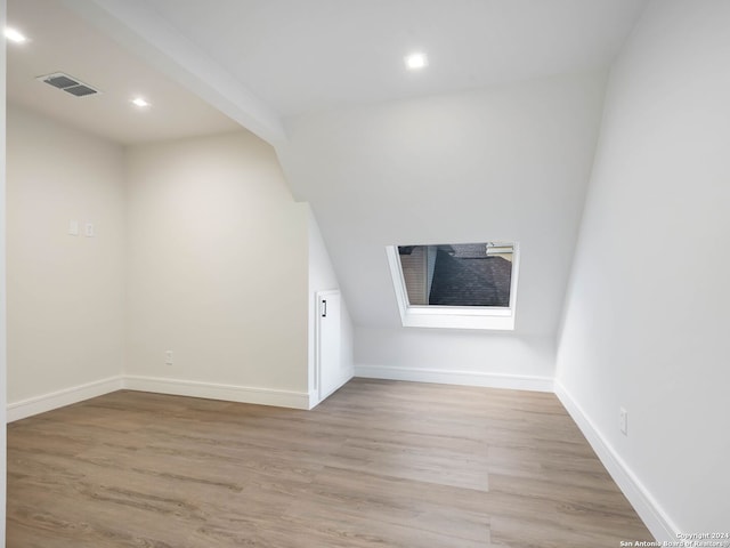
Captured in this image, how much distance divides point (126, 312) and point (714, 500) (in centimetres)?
466

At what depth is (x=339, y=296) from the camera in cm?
407

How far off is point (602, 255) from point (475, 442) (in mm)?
1531

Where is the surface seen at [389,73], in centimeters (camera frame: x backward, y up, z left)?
(-239, 126, -15)

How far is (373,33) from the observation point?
202 centimetres

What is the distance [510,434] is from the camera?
2826mm

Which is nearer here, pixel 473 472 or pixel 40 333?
pixel 473 472

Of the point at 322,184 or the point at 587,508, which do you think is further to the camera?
the point at 322,184

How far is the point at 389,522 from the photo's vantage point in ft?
5.93

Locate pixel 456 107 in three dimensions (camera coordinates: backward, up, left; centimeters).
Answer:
(-265, 116, -64)

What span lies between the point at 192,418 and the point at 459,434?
218 cm

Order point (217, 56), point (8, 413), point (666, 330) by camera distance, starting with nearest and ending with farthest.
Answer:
point (666, 330)
point (217, 56)
point (8, 413)

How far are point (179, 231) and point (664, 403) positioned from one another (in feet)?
13.0

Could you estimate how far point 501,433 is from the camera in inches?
112

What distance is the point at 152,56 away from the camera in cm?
199

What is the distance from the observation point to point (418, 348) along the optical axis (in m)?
4.27

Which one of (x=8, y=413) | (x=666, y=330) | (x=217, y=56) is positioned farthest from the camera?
(x=8, y=413)

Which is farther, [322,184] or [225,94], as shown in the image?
[322,184]

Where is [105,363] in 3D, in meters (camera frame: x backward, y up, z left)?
(-3.87, -0.91, 2.64)

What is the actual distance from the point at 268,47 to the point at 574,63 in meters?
1.81

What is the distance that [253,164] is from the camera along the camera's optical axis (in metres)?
3.55

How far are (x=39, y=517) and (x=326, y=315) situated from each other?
2.32 meters

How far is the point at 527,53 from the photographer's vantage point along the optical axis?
2182 mm
